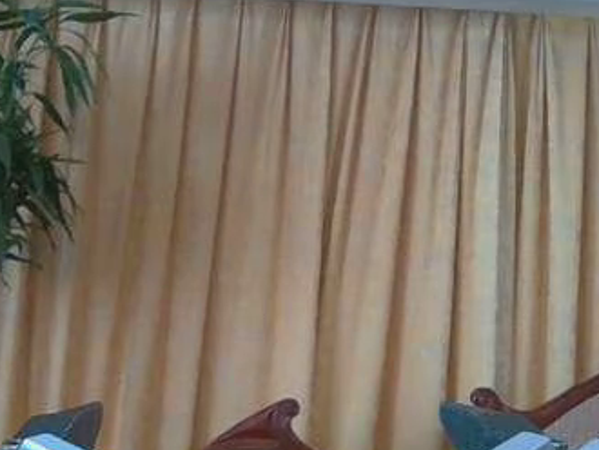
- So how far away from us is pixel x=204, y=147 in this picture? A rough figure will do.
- About 2.7 m from the camera.
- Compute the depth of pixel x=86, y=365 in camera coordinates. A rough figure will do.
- Maybe 2.6 m.
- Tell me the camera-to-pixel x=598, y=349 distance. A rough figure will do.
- It's roughly 2.7 m from the lens.
